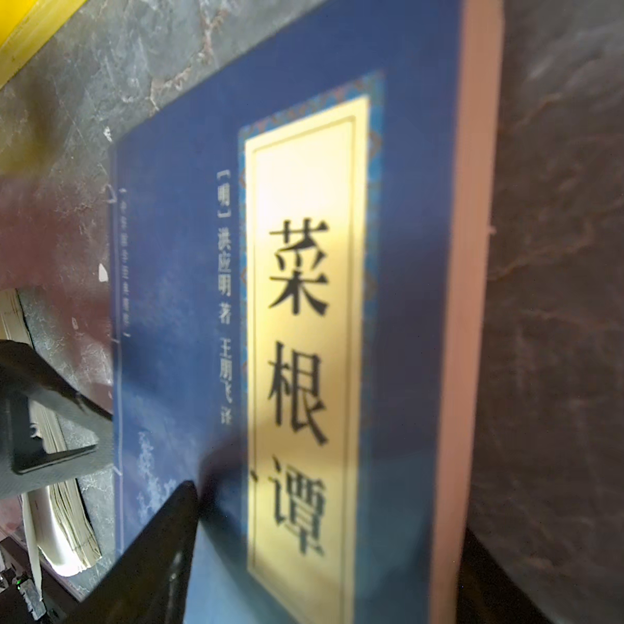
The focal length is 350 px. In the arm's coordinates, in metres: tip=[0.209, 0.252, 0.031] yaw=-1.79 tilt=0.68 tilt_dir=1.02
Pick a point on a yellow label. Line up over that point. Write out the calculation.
Yellow label: at (307, 159)
Where the gripper would land: (295, 503)
Error right in the image ~ 0.007 m
Error up in the image ~ 0.080 m
Image right, in the arm's axes = (cos(yaw), sin(yaw)) = (cos(-1.79), sin(-1.79)) = (-0.217, -0.976)
Image up, in the arm's axes = (-sin(yaw), cos(yaw)) = (0.976, -0.217)
Move = error right * image right + error up * image up = 0.007 * (-0.217, -0.976) + 0.080 * (0.976, -0.217) = (0.077, -0.024) m
Goal = tip + move = (0.209, 0.252) + (0.077, -0.024) = (0.286, 0.228) m
Distance to move = sqrt(0.077**2 + (-0.024)**2) = 0.081 m
Lined up before moving (within 0.02 m)? 0.081 >= 0.02, so no
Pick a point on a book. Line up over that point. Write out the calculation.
Book: at (300, 193)
Where the gripper would land: (295, 503)
Error right in the image ~ 0.005 m
Error up in the image ~ 0.075 m
Image right, in the arm's axes = (cos(yaw), sin(yaw)) = (cos(-1.79), sin(-1.79)) = (-0.217, -0.976)
Image up, in the arm's axes = (-sin(yaw), cos(yaw)) = (0.976, -0.217)
Move = error right * image right + error up * image up = 0.005 * (-0.217, -0.976) + 0.075 * (0.976, -0.217) = (0.072, -0.021) m
Goal = tip + move = (0.209, 0.252) + (0.072, -0.021) = (0.281, 0.231) m
Distance to move = sqrt(0.072**2 + (-0.021)**2) = 0.075 m
Lined up before moving (within 0.02 m)? 0.075 >= 0.02, so no
